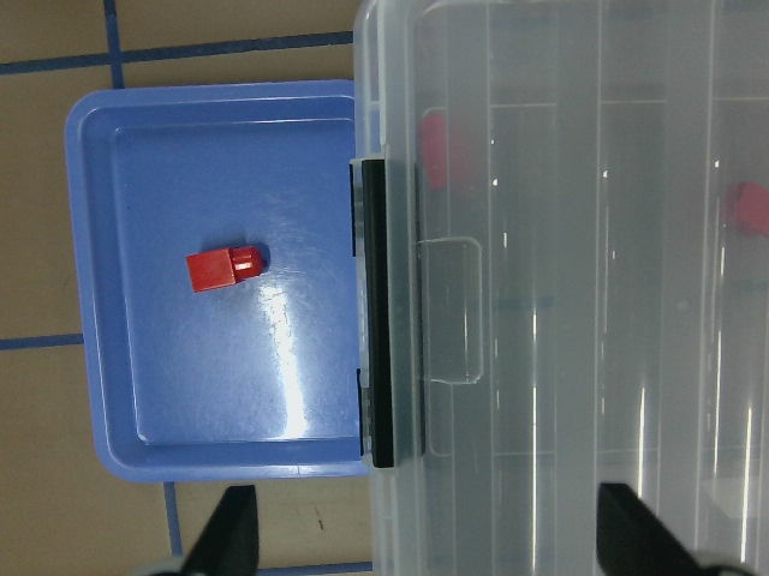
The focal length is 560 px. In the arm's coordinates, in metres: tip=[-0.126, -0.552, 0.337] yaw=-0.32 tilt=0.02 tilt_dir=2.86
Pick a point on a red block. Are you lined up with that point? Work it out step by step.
Red block: at (225, 267)
Going straight down, the gripper lands at: (414, 359)
Error right in the picture: about -0.150 m
Error up in the picture: about 0.047 m
Picture right, in the arm's axes = (cos(yaw), sin(yaw)) = (cos(-0.32), sin(-0.32)) = (0.949, -0.315)
Picture up, in the arm's axes = (-sin(yaw), cos(yaw)) = (0.315, 0.949)
Move = error right * picture right + error up * picture up = -0.150 * (0.949, -0.315) + 0.047 * (0.315, 0.949) = (-0.128, 0.092) m
New position = tip + move = (-0.126, -0.552) + (-0.128, 0.092) = (-0.254, -0.460) m
Length of the move = sqrt((-0.128)^2 + 0.092^2) = 0.158 m
Lined up (within 0.02 m)? 0.158 >= 0.02, so no
